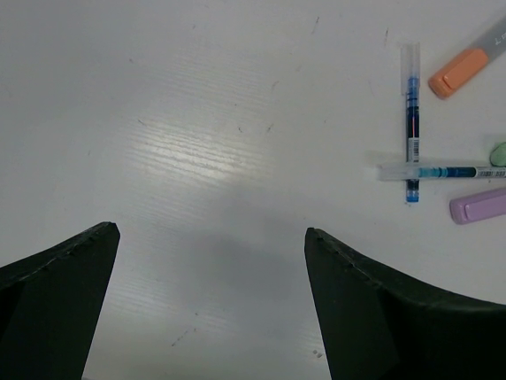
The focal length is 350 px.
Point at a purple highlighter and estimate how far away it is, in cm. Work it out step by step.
Location: (485, 205)
Endpoints: (476, 194), (482, 219)
Size in pixels = sqrt((482 - 476)^2 + (219 - 194)^2) = 26 px
Actual size: about 2.3 cm
Distance from the camera = focal length * actual size / size in pixels = 350 * 2.3 / 26 = 31.0 cm
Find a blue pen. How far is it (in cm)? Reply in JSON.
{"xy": [410, 50], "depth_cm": 30.9}
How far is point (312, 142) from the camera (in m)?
0.314
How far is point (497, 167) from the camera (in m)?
0.304
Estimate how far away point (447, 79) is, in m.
0.297
